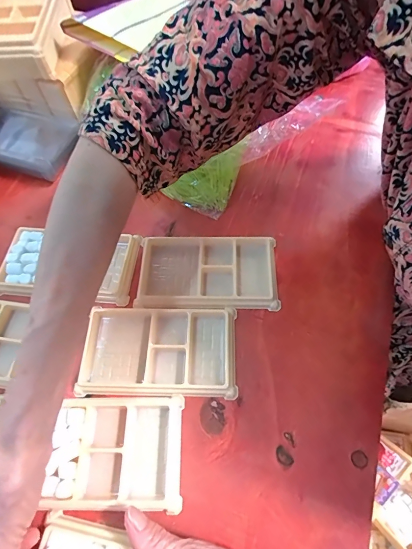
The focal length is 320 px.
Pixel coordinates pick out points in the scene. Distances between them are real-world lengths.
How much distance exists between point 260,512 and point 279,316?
152mm

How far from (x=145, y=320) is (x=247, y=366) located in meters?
0.103

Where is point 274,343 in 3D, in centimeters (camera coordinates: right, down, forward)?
(6.1, 6.2, 28.6)

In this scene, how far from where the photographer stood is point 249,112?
0.802 feet

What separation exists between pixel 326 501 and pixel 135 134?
296mm

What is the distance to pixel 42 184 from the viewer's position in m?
0.391

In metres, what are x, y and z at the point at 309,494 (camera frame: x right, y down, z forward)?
(0.076, 0.162, 0.236)

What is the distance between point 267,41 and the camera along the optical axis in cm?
19.3

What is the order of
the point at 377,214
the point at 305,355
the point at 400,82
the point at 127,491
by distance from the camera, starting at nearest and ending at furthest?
the point at 400,82
the point at 127,491
the point at 305,355
the point at 377,214

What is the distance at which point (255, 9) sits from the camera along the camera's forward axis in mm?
182

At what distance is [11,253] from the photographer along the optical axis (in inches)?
12.90

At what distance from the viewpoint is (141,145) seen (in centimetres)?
22.9

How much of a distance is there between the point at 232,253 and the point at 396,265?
0.145 metres

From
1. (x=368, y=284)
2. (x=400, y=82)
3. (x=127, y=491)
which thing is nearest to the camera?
(x=400, y=82)

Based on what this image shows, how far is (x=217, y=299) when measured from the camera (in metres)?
0.301

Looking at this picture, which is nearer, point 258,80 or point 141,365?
point 258,80

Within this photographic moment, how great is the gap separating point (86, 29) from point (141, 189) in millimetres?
237

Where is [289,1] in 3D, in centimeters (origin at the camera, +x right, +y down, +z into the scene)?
(4.7, -15.3, 18.0)

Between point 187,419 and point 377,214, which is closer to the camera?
point 187,419

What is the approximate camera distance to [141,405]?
261 millimetres

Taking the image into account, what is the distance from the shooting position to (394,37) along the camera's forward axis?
0.171 metres

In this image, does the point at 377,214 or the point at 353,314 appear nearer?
the point at 353,314

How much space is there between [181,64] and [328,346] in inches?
9.69
